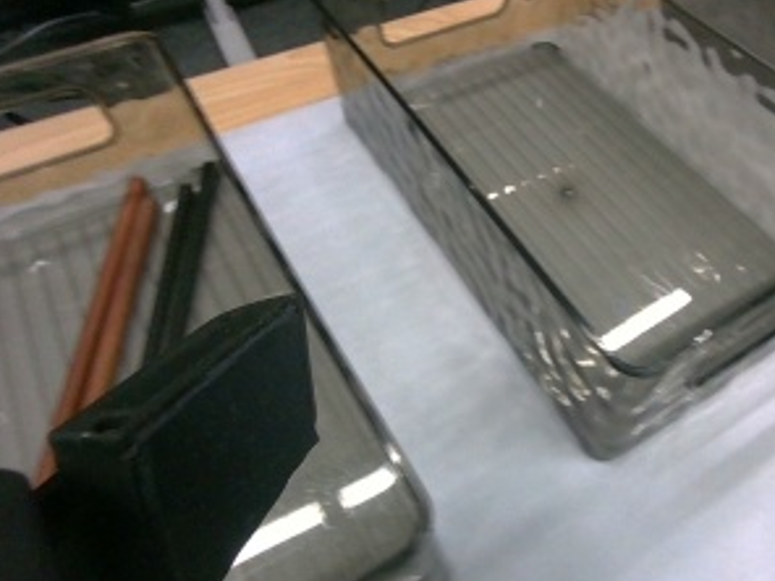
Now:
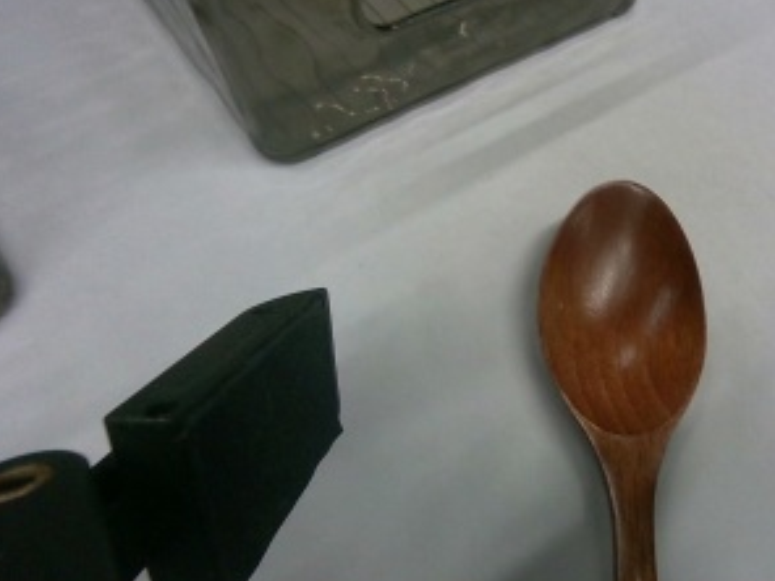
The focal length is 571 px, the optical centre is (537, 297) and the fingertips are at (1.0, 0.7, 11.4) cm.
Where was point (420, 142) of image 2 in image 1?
[697, 440]
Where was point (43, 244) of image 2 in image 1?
[453, 527]
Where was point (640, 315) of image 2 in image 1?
out of view
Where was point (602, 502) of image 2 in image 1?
out of view
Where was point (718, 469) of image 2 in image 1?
out of view
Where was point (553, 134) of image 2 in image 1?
out of view
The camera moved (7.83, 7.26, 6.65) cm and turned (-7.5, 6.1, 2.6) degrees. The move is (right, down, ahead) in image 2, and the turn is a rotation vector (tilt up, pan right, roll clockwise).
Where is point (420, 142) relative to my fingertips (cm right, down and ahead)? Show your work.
Same point in image 1: (697, 440)
Lens distortion: small
Without the rotation = (697, 440) rotated by (7.5, -6.1, -2.6) degrees = (635, 355)
Parallax in x = 635 - 420 = 215 px
Pixels from centre = 635 - 537 = 98 px
Depth = (focal length * move right - pixels from centre * move ahead) / parallax = (571 * 7.83 - 98 * 6.65) / 215 = (4470.93 - 651.7) / 215 = 3819.23 / 215 = 17.8 cm
Right of the camera = (x - centre x) * depth / focal length = (420 - 537) * 17.8 / 571 = -3.6 cm
Down from the camera = (y - centre y) * depth / focal length = (142 - 297) * 17.8 / 571 = -4.8 cm
Offset = (right, down, depth) - fingertips = (-3.6, -4.8, 17.8) - (1.0, 0.7, 11.4) = (-4.6, -5.5, 6.4) cm
Between the fingers? no
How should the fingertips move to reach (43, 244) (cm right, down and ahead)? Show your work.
Same point in image 1: (453, 527)
Lens distortion: small
Without the rotation = (453, 527) rotated by (7.5, -6.1, -2.6) degrees = (403, 452)
Parallax in x = 403 - 43 = 360 px
Pixels from centre = 403 - 537 = -134 px
Depth = (focal length * move right - pixels from centre * move ahead) / parallax = (571 * 7.83 - (-134) * 6.65) / 360 = (4470.93 - (-891.1)) / 360 = 5362.03 / 360 = 14.9 cm
Right of the camera: about -13.1 cm
Down from the camera: about -1.4 cm
Offset = (right, down, depth) - fingertips = (-13.1, -1.4, 14.9) - (1.0, 0.7, 11.4) = (-14.1, -2.1, 3.5) cm
Between the fingers? no
